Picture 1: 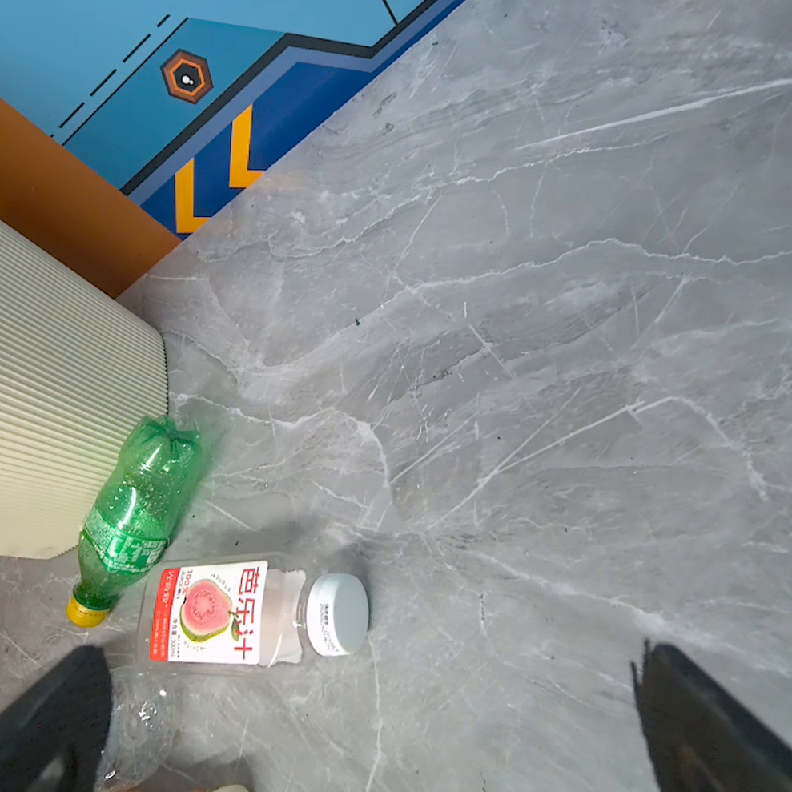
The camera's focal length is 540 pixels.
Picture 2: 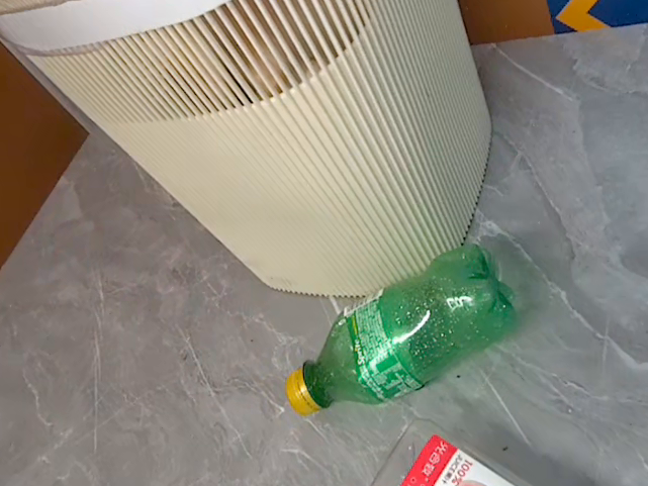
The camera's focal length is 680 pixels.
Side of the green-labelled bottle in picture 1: left.
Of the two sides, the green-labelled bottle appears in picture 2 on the right.
